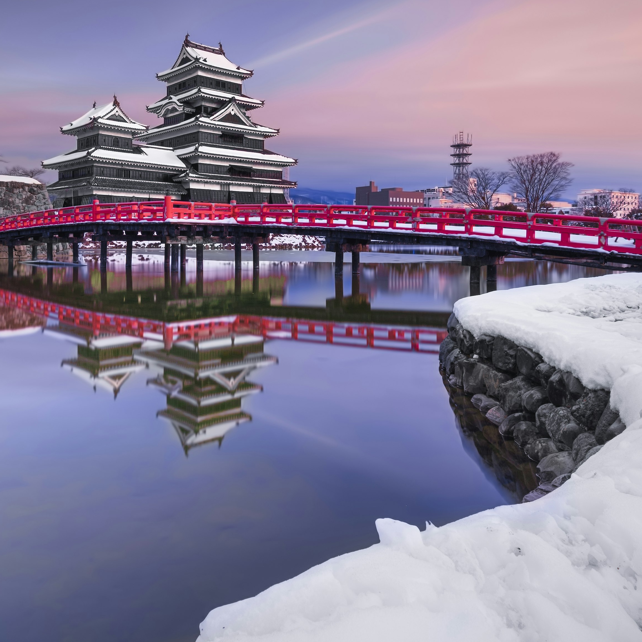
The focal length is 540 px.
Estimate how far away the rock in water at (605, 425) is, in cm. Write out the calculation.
Edge pixels: (613, 409), (597, 443)
Actual size ≈ 34.0 cm
Apparent size = √((613 − 597)² + (443 − 409)²) = 38 px
Depth = focal length × actual size / apparent size = 540 × 34.0 / 38 = 483.2 cm
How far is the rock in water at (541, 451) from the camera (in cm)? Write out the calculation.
Edge pixels: (526, 455), (553, 441)
Actual size ≈ 33.9 cm
Apparent size = √((553 − 526)² + (455 − 441)²) = 30 px
Depth = focal length × actual size / apparent size = 540 × 33.9 / 30 = 610.2 cm
